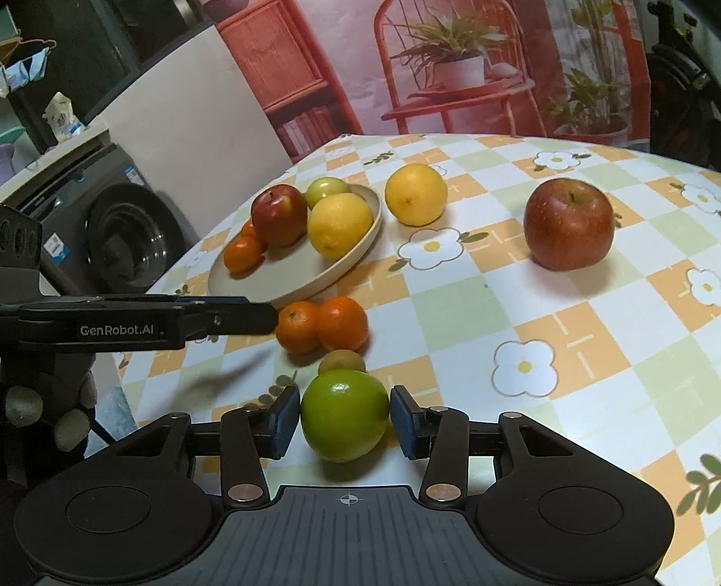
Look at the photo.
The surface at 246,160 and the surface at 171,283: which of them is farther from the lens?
surface at 246,160
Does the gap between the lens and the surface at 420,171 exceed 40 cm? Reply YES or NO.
NO
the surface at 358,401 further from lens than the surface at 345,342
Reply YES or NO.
NO
